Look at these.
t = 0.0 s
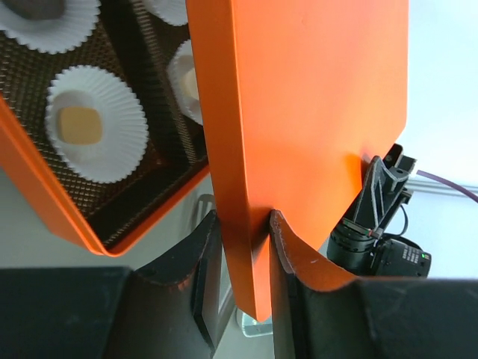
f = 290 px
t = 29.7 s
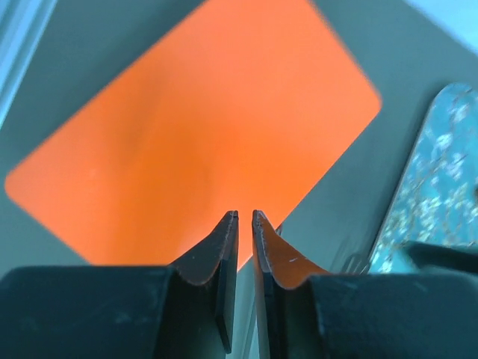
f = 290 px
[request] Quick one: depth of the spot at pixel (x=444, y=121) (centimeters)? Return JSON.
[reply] {"result_cm": 42.6}
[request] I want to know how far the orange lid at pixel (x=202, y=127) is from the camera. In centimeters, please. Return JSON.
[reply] {"result_cm": 26.6}
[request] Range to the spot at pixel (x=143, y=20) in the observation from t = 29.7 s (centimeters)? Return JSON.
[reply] {"result_cm": 30.8}
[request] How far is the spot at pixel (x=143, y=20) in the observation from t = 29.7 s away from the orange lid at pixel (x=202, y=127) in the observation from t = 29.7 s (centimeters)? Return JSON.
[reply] {"result_cm": 14.6}
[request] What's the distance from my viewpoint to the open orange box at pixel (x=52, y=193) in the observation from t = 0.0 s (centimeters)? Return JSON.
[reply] {"result_cm": 15.3}
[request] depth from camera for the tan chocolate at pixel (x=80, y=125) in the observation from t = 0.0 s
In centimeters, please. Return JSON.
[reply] {"result_cm": 19.3}
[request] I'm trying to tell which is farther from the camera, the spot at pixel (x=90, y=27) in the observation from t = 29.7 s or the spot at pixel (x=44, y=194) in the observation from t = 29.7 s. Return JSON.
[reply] {"result": "spot at pixel (x=90, y=27) in the observation from t = 29.7 s"}
